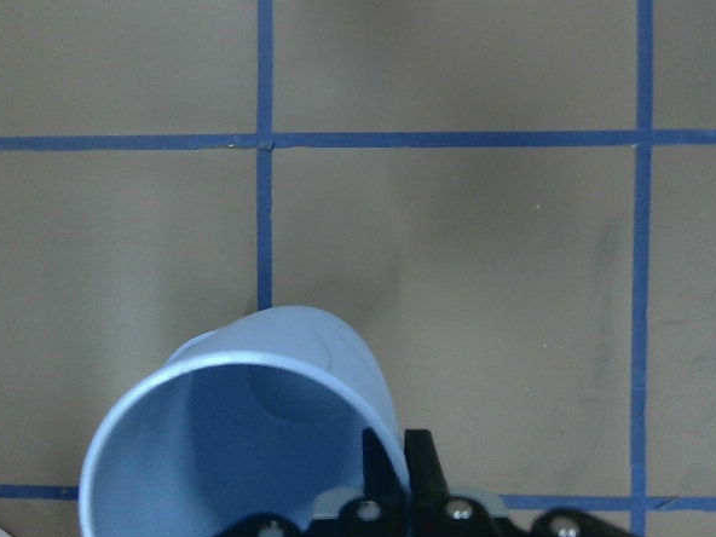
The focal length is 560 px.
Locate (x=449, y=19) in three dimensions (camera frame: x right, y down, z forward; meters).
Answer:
(0.058, -0.157, 0.353)

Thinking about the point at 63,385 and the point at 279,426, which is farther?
the point at 63,385

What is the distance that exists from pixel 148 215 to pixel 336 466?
232 mm

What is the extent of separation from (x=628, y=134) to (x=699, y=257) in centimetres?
9.0

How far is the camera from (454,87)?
0.355m

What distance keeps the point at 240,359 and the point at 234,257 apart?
9.47 inches

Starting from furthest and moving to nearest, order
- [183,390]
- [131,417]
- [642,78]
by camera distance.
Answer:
[642,78] → [183,390] → [131,417]

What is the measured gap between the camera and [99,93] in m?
0.365

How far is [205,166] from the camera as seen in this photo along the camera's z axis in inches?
14.38

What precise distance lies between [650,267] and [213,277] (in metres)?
0.281

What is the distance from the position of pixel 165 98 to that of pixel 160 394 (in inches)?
9.78

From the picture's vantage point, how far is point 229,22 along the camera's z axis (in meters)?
0.358

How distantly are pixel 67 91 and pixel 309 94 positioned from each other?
159mm

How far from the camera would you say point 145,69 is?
36.3 centimetres

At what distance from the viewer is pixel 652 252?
1.170ft

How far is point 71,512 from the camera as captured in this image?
38.5 cm

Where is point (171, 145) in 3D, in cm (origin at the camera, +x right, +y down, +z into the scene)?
(-12.2, -8.0, 36.5)

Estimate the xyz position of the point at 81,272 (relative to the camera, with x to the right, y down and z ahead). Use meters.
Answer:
(-0.184, 0.003, 0.374)

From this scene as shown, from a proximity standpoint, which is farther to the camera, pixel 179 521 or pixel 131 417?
pixel 179 521

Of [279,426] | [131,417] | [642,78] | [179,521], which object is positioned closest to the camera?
[131,417]

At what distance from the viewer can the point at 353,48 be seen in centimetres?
35.7

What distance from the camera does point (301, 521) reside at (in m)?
0.189

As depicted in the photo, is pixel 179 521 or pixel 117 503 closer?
pixel 117 503
